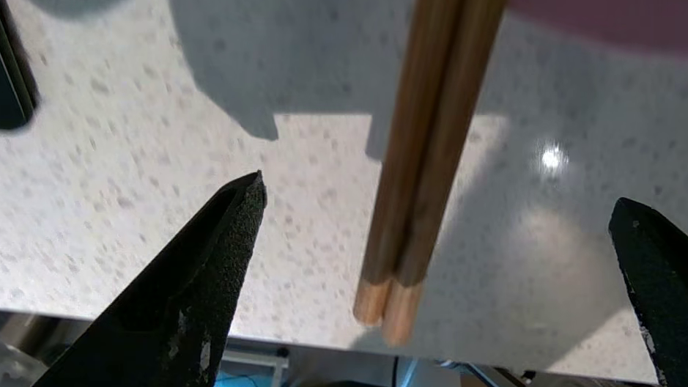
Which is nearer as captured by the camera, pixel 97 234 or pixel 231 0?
pixel 231 0

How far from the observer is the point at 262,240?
0.173 m

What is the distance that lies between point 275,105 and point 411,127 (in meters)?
0.056

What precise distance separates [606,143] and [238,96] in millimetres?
106

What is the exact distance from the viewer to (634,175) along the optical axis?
0.467 ft

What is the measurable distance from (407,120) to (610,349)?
17.5cm

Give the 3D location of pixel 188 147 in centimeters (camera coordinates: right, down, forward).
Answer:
(-4.5, -1.3, 14.9)

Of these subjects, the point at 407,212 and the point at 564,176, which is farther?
the point at 564,176

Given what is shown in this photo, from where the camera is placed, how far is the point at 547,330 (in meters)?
0.195

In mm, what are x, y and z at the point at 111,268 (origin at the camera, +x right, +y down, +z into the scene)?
(-87, 29, 190)

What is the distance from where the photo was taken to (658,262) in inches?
3.74

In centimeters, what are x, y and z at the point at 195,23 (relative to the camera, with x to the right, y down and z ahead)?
(-3.5, -4.1, 12.4)

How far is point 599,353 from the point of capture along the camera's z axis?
0.204 metres

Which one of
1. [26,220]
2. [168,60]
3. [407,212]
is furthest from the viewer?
[26,220]

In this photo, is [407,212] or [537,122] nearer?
[407,212]

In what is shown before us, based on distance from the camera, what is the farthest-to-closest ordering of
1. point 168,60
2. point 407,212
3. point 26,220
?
point 26,220 > point 168,60 > point 407,212

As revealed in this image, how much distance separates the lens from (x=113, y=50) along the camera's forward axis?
13.1cm

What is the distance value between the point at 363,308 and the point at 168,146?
3.06 inches

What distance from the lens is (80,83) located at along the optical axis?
13.8cm

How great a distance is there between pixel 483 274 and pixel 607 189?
0.177ft

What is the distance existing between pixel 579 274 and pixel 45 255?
19.9 cm

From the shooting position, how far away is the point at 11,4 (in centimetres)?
12.6

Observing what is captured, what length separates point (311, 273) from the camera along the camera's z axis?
18.3cm
